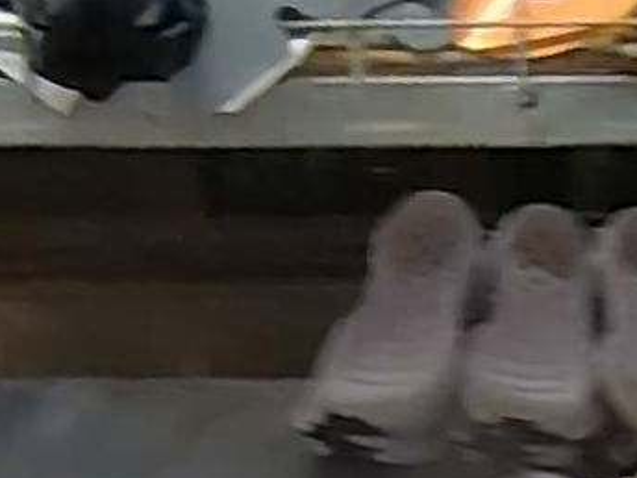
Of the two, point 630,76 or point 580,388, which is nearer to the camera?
point 630,76

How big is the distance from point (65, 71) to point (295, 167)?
4.851 feet

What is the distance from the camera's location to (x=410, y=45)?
494 mm

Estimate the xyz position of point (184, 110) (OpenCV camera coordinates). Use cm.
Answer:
(-5.5, -5.3, 49.7)

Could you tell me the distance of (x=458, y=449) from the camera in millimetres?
979

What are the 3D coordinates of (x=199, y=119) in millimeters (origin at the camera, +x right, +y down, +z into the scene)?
(-49, -49, 499)

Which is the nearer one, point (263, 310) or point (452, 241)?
point (452, 241)

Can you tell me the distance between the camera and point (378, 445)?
0.977 m

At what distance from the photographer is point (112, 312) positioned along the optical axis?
79.25 inches

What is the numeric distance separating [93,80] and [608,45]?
20.8 centimetres

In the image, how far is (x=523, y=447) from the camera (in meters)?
0.971

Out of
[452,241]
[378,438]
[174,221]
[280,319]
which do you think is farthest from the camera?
[174,221]

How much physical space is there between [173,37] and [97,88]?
0.153ft

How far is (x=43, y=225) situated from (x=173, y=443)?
125.2cm

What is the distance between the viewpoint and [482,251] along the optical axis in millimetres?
1089

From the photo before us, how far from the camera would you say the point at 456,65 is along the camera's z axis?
0.496 meters

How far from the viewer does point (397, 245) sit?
1.095m

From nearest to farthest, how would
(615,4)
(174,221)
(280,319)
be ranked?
(615,4)
(280,319)
(174,221)

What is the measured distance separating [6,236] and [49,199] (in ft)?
0.368

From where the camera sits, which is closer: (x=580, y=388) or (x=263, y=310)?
(x=580, y=388)

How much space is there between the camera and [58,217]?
2.213 meters

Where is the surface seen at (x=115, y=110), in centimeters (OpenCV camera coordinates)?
(-8.4, -5.3, 50.3)

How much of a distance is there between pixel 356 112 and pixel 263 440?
1.828 feet
